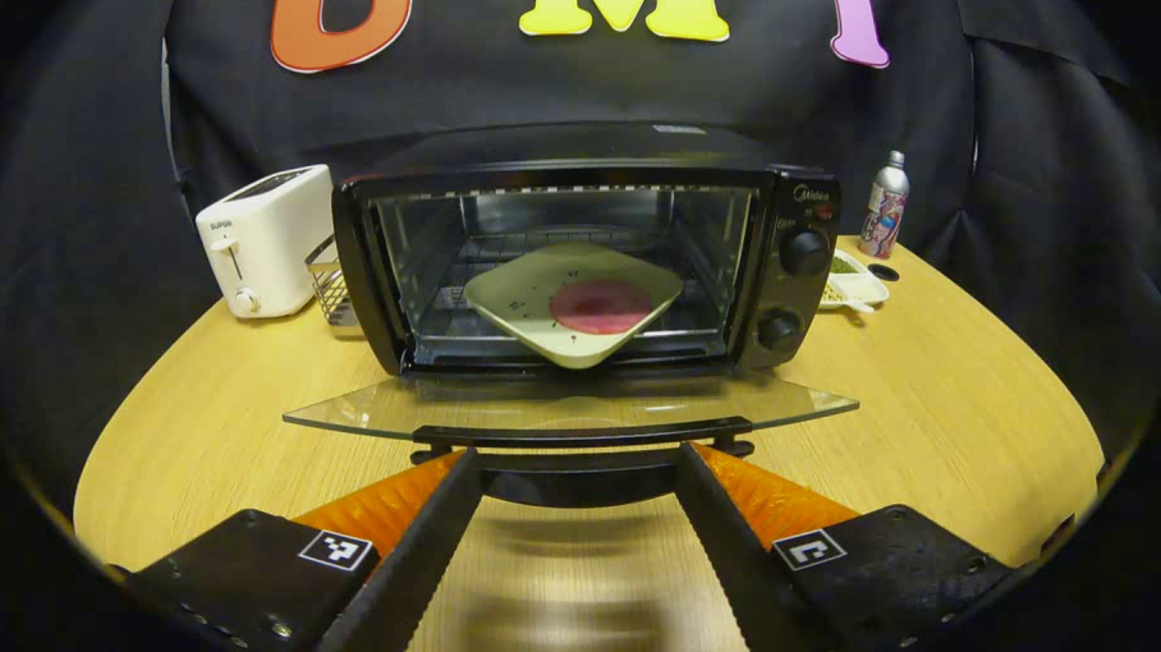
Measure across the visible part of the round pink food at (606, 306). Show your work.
Actual size: about 7.4 cm
Edges: (550, 306), (652, 306)
Size in the image = 652 - 550 = 102 px
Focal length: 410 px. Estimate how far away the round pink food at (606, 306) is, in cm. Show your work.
Depth = focal length * actual size / size in the image = 410 * 7.4 / 102 = 29.7 cm
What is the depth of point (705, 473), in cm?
11.5
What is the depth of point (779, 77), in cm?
52.9
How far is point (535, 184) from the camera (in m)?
0.205
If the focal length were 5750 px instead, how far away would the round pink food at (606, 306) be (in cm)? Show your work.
Depth = focal length * actual size / size in the image = 5750 * 7.4 / 102 = 417.2 cm
